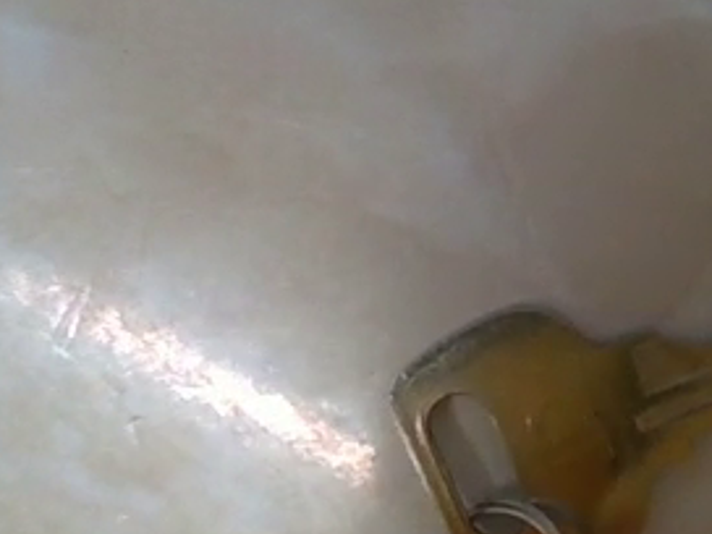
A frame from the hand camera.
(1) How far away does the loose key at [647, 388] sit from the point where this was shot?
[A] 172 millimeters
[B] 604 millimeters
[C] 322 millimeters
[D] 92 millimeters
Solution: [D] 92 millimeters
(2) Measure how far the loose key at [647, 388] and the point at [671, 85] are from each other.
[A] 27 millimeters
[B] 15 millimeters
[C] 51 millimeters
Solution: [A] 27 millimeters
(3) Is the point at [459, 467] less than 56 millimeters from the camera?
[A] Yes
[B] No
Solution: [B] No
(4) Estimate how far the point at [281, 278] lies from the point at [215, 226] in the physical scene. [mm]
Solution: 8 millimeters
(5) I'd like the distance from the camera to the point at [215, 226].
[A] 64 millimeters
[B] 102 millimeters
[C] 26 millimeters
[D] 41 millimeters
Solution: [B] 102 millimeters
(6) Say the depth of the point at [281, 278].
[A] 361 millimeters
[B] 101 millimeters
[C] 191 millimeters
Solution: [B] 101 millimeters
